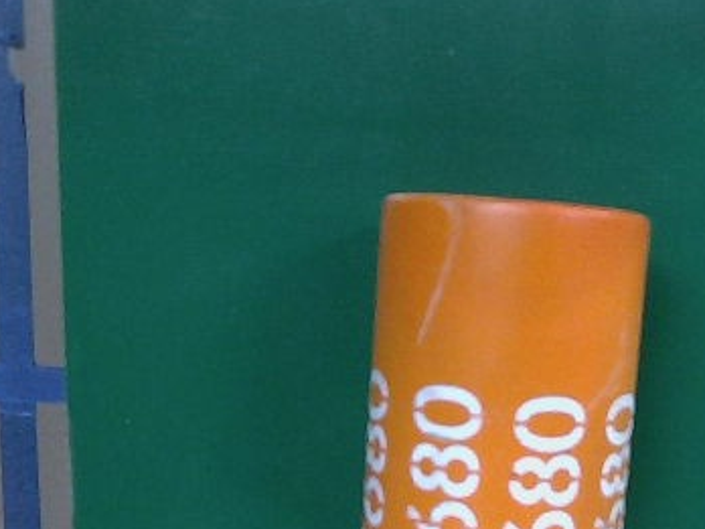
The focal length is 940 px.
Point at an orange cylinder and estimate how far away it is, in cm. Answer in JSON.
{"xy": [509, 298], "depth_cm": 13.9}
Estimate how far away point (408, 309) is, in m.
0.145
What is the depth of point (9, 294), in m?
0.251
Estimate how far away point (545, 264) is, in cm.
13.9
